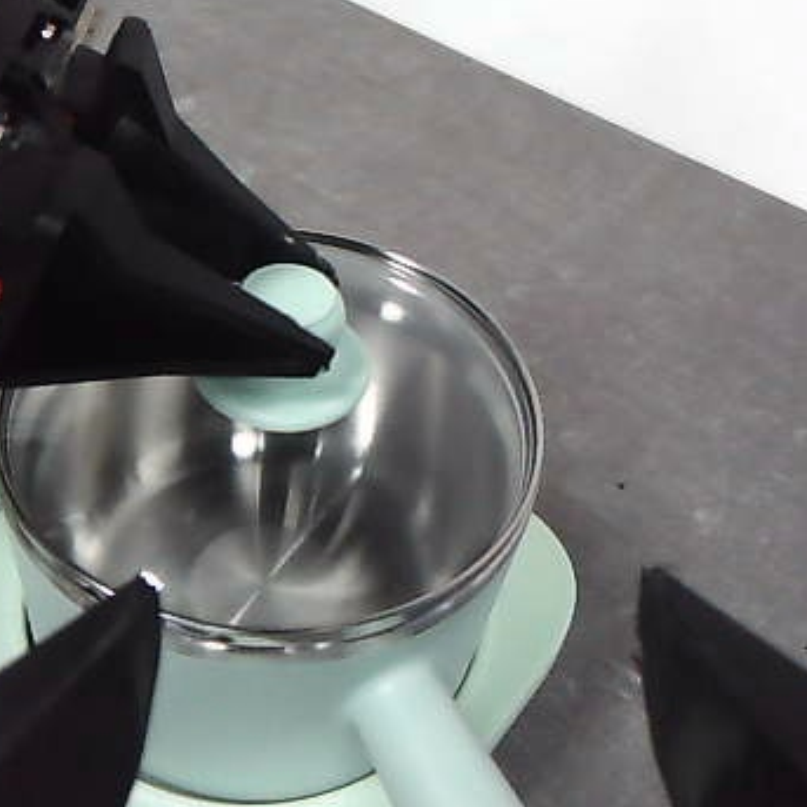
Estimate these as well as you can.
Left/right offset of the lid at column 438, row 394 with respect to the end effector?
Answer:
Right: 13 millimeters
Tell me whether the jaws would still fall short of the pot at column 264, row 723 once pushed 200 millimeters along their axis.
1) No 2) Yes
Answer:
1
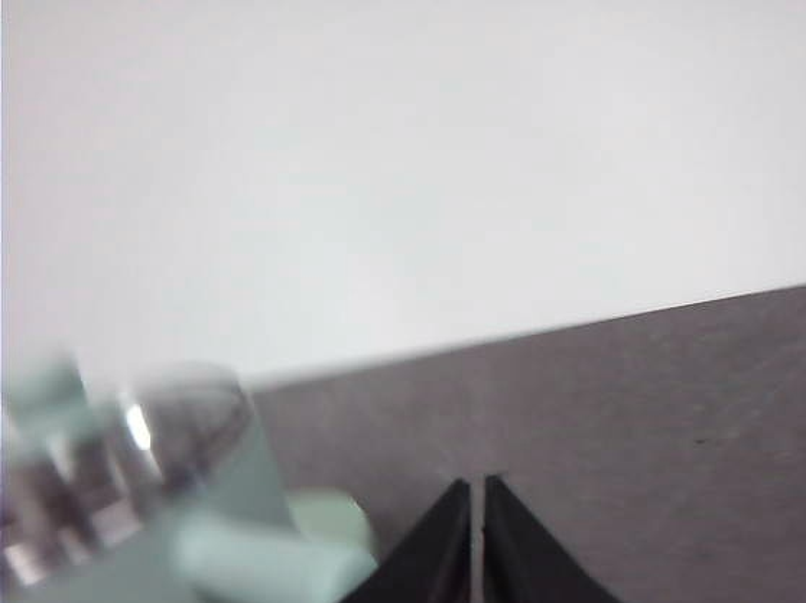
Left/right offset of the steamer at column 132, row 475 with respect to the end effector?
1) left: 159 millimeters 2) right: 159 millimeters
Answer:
1
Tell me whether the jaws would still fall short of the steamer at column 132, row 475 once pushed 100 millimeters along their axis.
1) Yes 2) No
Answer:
1
